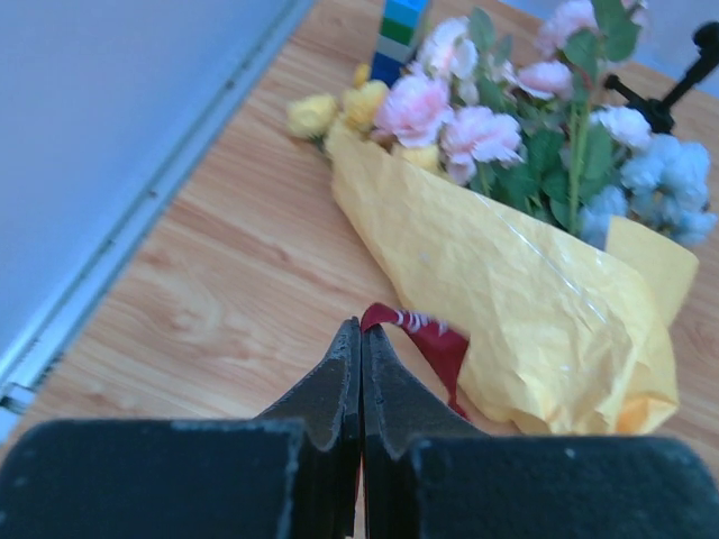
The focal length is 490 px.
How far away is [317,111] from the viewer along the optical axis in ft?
1.480

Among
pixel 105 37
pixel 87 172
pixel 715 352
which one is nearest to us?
pixel 105 37

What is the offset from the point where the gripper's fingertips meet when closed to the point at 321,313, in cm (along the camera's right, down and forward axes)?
(-3.3, 2.0, 27.2)

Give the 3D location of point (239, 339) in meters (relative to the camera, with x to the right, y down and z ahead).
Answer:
(-0.099, 0.058, 0.402)

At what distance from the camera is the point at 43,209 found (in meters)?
0.381

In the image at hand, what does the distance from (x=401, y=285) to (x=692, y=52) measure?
0.506 m

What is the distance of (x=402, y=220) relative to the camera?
36.4 cm

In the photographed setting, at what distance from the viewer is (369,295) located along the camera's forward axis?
0.433 metres

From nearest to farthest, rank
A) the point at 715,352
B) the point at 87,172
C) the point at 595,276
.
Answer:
the point at 595,276
the point at 87,172
the point at 715,352

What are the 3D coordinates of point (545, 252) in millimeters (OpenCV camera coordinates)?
(122, -11, 316)

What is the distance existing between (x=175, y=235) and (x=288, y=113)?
17.1 cm

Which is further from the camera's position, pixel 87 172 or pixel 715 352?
pixel 715 352

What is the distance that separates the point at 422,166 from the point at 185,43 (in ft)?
0.838

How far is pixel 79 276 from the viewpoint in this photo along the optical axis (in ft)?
1.418

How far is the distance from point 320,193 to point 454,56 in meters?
0.177

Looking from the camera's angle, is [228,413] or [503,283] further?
[228,413]

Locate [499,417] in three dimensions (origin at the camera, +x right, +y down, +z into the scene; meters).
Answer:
(0.105, 0.111, 0.362)

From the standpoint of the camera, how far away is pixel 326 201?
1.527ft

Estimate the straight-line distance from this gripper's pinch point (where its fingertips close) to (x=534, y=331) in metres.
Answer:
0.206

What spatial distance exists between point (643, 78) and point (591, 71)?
211 mm

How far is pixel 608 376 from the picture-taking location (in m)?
0.306

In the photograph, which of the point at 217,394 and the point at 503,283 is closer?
the point at 503,283

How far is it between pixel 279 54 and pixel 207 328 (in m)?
0.312

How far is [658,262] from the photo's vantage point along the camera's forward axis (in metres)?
0.352

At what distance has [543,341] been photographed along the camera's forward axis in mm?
318

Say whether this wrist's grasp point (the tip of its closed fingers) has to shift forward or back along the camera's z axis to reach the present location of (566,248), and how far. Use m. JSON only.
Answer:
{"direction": "forward", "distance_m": 0.166}

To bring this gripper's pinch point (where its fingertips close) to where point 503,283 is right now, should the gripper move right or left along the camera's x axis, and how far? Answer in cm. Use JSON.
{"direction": "right", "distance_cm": 9.6}
